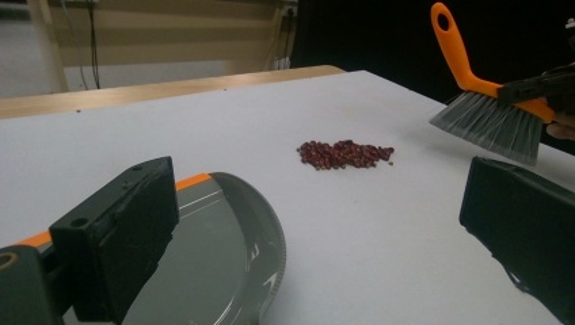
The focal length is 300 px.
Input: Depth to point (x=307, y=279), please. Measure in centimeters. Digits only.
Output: 20.8
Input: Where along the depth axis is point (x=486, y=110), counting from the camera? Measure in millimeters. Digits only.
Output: 373
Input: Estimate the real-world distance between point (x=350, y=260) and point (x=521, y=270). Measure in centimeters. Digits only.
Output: 16.3
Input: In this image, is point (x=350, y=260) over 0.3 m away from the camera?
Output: Nope.
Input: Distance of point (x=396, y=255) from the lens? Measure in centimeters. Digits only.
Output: 24.1
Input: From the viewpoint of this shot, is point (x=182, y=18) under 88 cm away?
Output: Nope.
